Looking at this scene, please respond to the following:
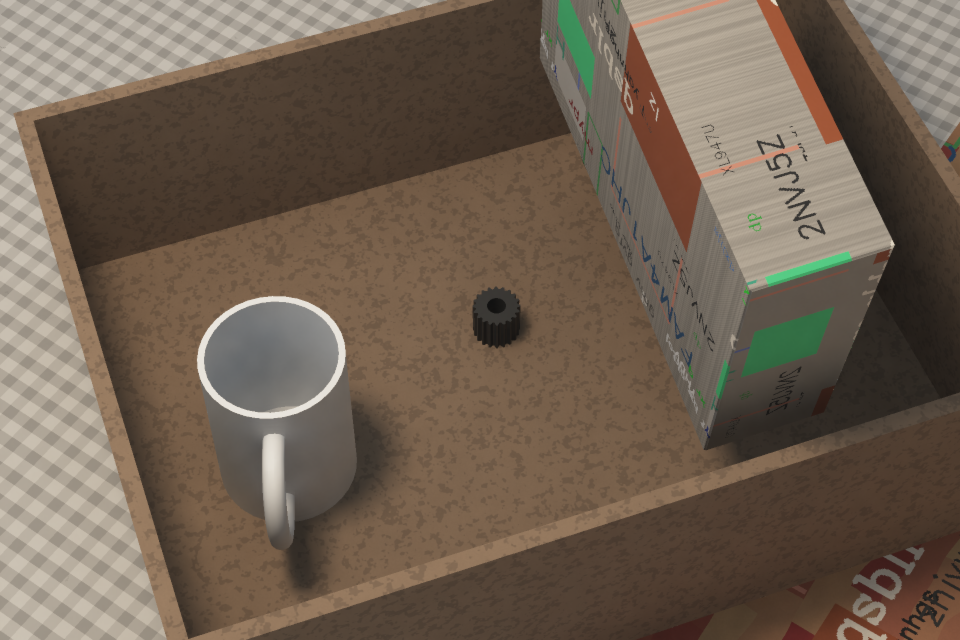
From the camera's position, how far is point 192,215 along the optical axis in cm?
99.7

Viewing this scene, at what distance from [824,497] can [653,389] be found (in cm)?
14.6

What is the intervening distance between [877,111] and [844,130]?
0.147ft

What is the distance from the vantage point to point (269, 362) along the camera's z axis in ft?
2.994

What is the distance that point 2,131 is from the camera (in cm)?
105.9

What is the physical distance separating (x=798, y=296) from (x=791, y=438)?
0.223 metres

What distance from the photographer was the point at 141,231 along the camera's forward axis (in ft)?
3.257

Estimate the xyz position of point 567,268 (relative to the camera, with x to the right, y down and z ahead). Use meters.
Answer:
(0.045, -0.027, 0.999)

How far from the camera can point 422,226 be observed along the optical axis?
1015 millimetres

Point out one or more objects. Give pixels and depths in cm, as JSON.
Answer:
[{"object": "mug", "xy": [279, 376], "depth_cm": 92.3}]

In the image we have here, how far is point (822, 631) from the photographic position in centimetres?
88.2

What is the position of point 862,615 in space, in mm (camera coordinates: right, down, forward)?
(176, 136, 886)

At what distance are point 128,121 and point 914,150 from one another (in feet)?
1.226

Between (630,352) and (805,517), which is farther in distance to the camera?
(630,352)

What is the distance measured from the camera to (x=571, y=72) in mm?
885

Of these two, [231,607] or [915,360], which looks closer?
[231,607]

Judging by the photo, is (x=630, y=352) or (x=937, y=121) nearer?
(x=630, y=352)

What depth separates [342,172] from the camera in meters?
1.012
